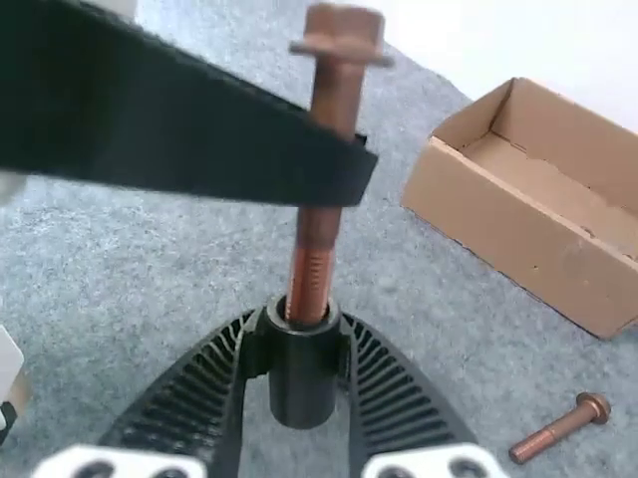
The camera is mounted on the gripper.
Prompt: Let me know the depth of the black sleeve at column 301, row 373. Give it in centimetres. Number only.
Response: 12

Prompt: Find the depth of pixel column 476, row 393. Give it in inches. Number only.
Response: 11

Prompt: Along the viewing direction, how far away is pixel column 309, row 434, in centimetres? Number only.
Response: 25

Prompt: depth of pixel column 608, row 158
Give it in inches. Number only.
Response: 17

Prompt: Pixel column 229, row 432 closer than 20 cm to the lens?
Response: yes

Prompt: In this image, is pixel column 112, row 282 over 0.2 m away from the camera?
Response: yes

